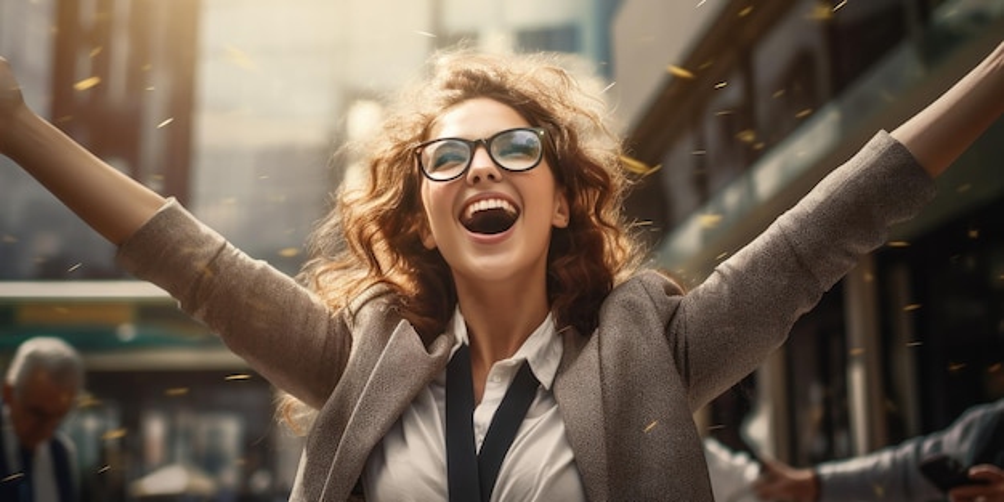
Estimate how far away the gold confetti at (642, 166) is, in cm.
188.3
